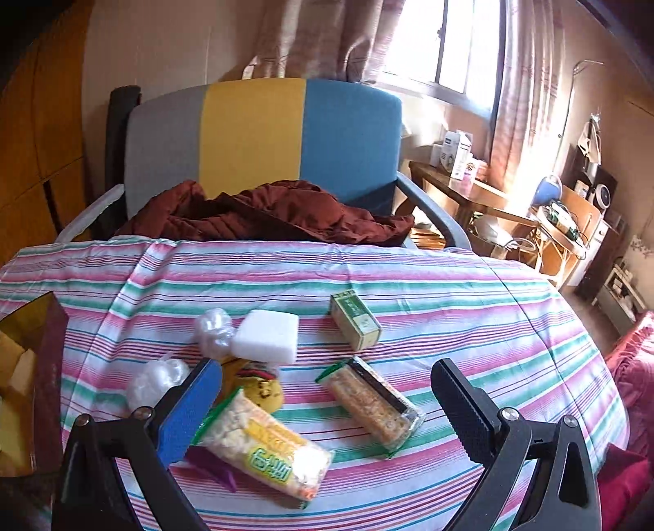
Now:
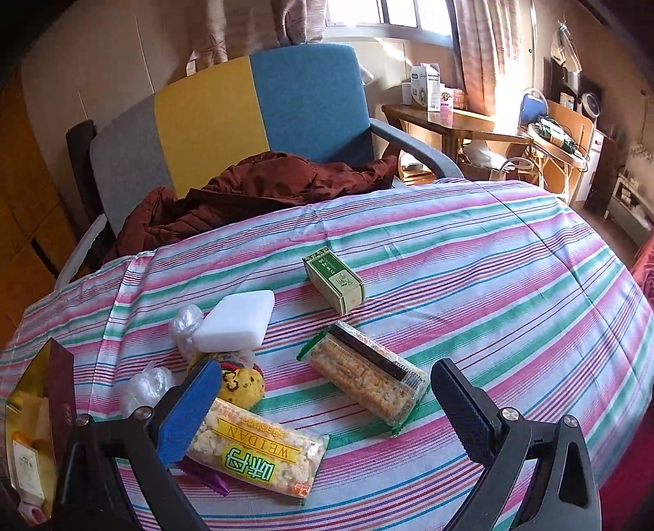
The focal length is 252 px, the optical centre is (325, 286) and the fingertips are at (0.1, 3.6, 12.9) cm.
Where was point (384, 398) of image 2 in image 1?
[386, 426]
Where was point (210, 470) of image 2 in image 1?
[226, 467]
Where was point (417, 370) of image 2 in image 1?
[415, 408]
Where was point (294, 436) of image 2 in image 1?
[311, 446]
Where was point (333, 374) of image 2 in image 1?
[346, 399]
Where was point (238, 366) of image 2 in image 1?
[272, 376]
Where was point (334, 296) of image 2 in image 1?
[355, 334]
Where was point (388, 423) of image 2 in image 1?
[386, 446]
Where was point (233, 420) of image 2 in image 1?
[263, 424]
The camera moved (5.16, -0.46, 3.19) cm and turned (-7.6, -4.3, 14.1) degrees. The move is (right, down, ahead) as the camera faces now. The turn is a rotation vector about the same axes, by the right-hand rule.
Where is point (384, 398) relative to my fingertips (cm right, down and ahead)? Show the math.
Same point in image 1: (386, 426)
Lens distortion: too large to triangulate
Depth ≈ 17.4 cm
Right of the camera ≈ 4.5 cm
Down from the camera ≈ 8.5 cm
From the fingertips = (right, down, depth) - fingertips = (4.5, 8.5, 17.4) - (0.1, 3.6, 12.9) = (4.4, 4.9, 4.5) cm
Would closing now pinch that exact spot? no
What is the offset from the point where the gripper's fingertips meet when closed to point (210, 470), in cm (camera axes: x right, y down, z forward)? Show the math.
Same point in image 1: (226, 467)
Lens distortion: too large to triangulate
Depth ≈ 13.4 cm
Right of the camera ≈ -8.5 cm
Down from the camera ≈ 13.6 cm
From the fingertips = (right, down, depth) - fingertips = (-8.5, 13.6, 13.4) - (0.1, 3.6, 12.9) = (-8.6, 10.0, 0.5) cm
Would closing now pinch that exact spot? no
